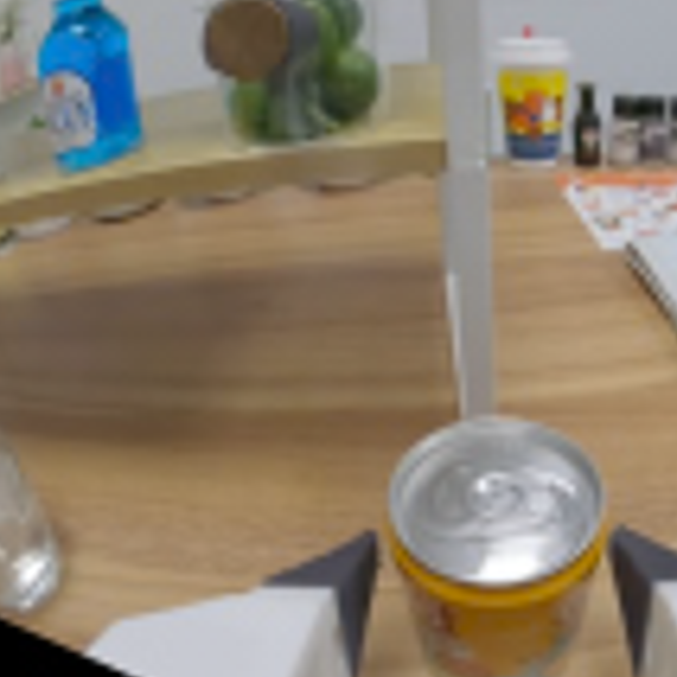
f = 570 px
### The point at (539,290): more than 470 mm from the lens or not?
no

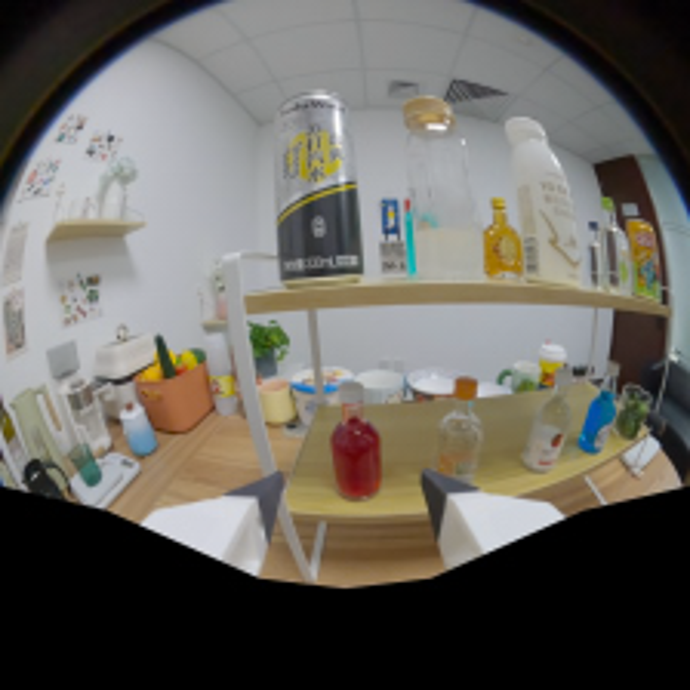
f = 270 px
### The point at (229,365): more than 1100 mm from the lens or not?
no

